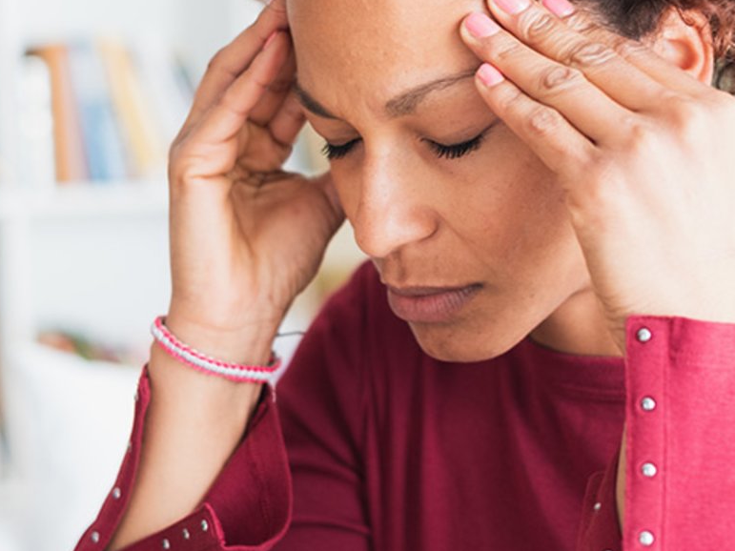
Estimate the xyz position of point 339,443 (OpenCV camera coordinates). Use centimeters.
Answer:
(-3, 15, 129)

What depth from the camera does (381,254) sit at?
3.26 ft

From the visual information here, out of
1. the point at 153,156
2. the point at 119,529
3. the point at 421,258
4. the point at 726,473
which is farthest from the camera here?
the point at 153,156

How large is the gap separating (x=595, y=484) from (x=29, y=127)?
1.79 metres

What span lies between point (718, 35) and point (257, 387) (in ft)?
1.64

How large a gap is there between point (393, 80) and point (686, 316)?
25 centimetres

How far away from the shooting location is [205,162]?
122 centimetres

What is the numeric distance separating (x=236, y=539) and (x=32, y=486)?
54 cm

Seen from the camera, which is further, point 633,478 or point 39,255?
point 39,255

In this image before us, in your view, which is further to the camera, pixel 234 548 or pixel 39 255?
pixel 39 255

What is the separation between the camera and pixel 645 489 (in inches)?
32.0

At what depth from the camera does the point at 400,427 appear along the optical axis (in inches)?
49.7

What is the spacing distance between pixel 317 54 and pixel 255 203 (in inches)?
13.0

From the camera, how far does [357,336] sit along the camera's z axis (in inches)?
51.7

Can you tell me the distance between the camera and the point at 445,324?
3.42 ft

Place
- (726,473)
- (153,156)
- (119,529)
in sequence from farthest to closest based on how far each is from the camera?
(153,156) > (119,529) > (726,473)

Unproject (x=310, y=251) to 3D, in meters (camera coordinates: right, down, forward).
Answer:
(-0.05, -0.02, 1.29)

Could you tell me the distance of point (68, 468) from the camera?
60.9 inches

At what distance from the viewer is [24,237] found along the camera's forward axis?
8.04 feet

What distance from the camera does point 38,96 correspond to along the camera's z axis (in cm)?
250

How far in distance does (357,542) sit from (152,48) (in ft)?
4.90

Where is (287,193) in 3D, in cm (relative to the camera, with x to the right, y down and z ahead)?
(-7, -8, 131)
